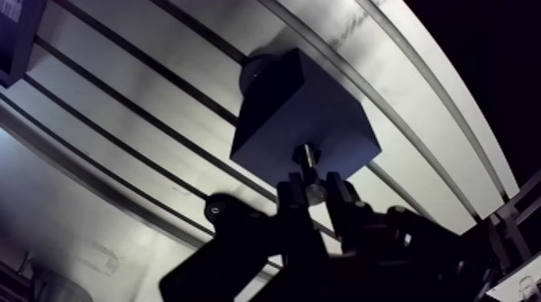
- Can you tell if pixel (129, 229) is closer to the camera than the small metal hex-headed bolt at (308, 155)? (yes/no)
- no
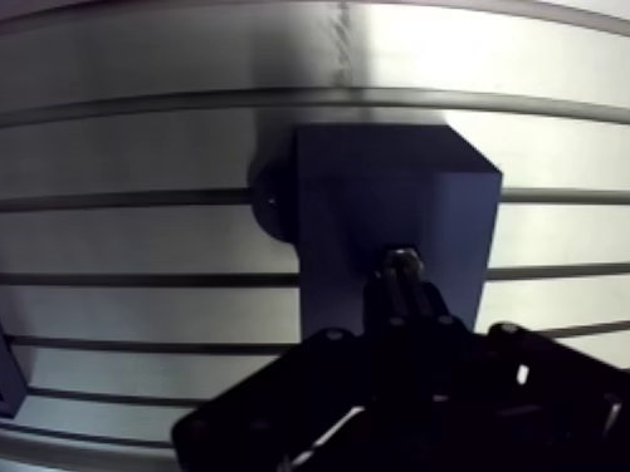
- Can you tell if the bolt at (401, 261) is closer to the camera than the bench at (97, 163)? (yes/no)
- yes
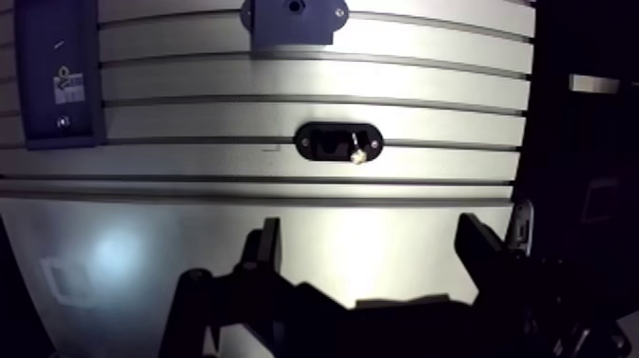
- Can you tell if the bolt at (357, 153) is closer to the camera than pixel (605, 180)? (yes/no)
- yes
